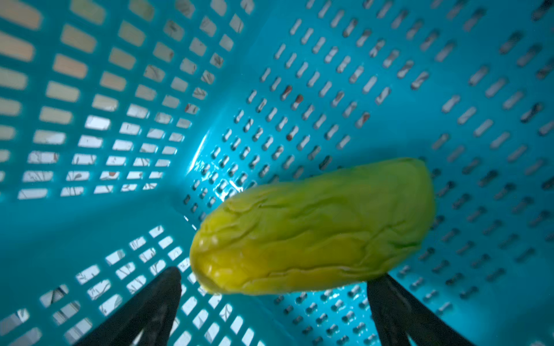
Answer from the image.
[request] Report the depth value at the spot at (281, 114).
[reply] 12.4 cm
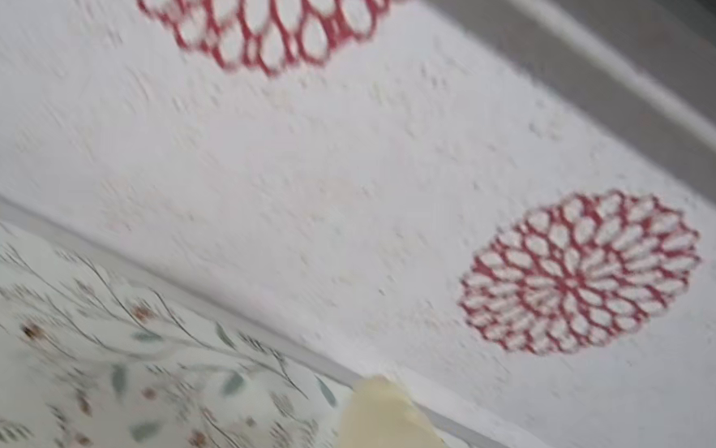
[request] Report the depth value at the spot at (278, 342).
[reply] 50.2 cm
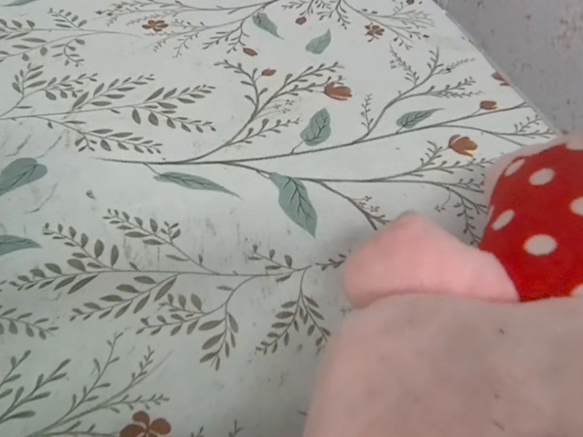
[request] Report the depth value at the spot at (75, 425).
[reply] 19.6 cm
